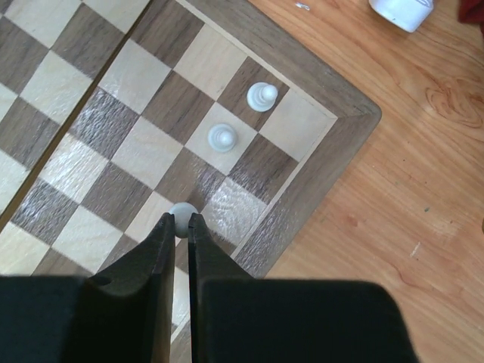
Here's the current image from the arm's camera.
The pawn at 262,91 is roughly 0.6 in across.
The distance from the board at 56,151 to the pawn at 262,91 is 4.6 in.
